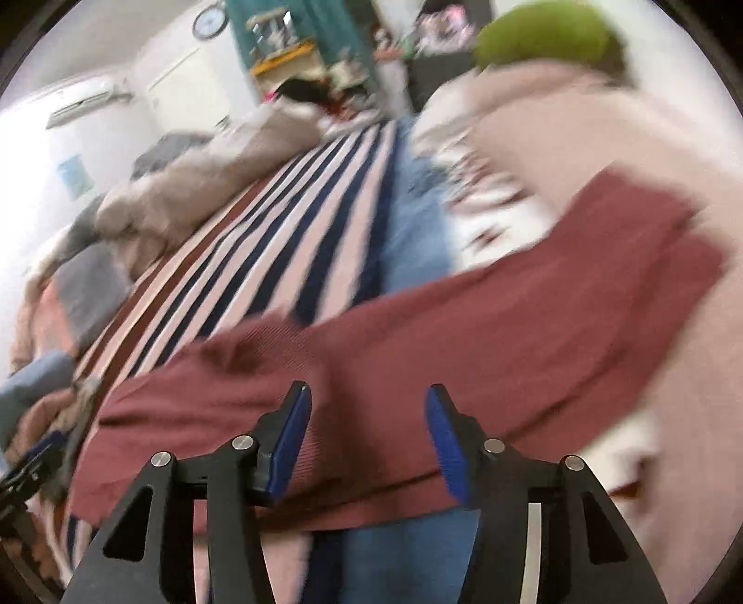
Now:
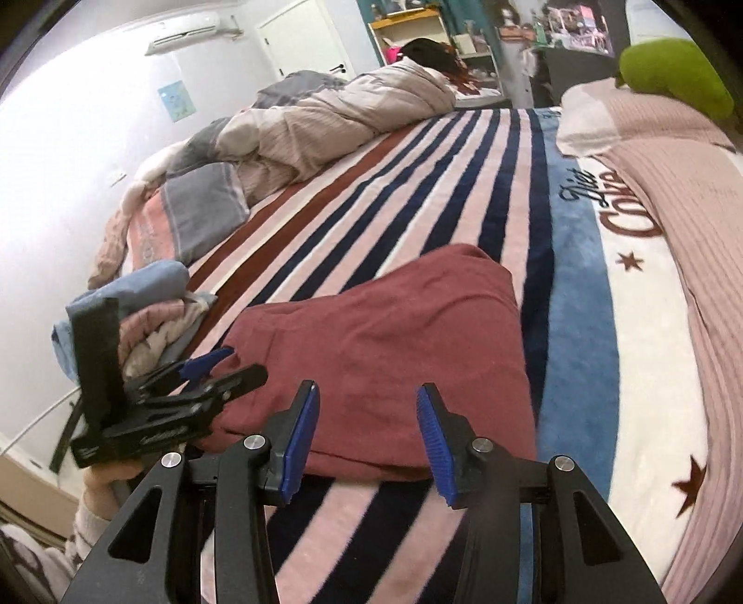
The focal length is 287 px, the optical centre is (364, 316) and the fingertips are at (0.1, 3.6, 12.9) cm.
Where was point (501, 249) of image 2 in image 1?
[328, 271]
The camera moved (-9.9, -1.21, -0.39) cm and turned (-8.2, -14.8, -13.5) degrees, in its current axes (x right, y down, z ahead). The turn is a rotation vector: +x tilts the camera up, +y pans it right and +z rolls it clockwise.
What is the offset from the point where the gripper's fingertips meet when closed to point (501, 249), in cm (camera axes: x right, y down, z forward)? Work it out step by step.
In image 1: (328, 271)
Lens distortion: too large to triangulate
Estimated depth ≈ 29.7 cm
Right of the camera ≈ 15.8 cm
Down from the camera ≈ -7.7 cm
From the fingertips = (right, down, depth) − fingertips = (15.8, -7.7, 29.7) − (0.1, 3.6, 12.9) = (15.7, -11.3, 16.8) cm
Would the fingertips close on that exact spot? no
